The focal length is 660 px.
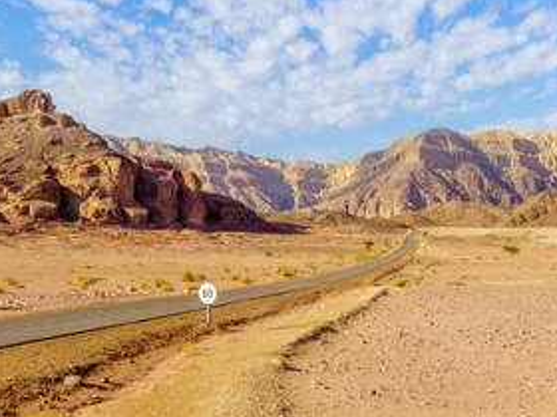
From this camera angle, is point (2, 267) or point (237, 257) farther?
point (237, 257)

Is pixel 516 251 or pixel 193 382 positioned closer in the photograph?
pixel 193 382

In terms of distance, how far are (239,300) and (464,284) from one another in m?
11.1

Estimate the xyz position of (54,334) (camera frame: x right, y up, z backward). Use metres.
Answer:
(-5.90, -3.39, -17.87)

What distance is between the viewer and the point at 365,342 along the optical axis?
1500 centimetres

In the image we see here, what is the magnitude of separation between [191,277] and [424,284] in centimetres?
1573

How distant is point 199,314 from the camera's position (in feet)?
73.6

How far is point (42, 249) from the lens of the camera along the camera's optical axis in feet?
224

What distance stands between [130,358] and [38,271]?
34.0 meters

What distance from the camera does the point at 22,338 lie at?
673 inches

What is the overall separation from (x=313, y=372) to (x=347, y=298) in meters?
14.5

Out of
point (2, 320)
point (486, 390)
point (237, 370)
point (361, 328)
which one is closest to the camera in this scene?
point (486, 390)

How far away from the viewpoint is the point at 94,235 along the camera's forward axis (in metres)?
81.5

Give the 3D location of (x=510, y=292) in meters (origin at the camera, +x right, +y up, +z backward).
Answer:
(9.67, -3.55, -26.44)

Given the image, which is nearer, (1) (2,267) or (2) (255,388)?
(2) (255,388)

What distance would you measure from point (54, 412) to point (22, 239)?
68.7m

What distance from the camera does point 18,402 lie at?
10.7m

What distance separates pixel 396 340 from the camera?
49.7 ft

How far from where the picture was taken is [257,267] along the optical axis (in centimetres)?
5338

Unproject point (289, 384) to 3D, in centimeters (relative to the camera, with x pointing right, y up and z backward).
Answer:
(20, -291, -1070)

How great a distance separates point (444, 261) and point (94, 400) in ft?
148

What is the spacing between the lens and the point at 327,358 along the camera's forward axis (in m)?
13.1

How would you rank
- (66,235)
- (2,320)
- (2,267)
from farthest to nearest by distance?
(66,235)
(2,267)
(2,320)
